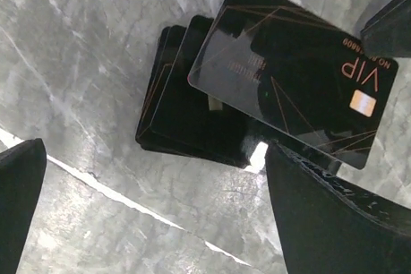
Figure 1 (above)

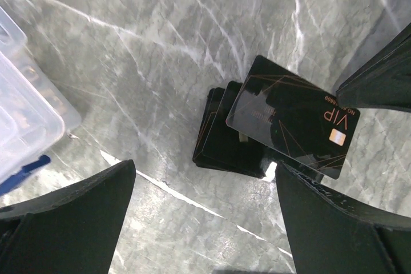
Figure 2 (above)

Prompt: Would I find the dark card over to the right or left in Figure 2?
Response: Right.

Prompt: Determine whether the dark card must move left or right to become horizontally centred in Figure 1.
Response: Left.

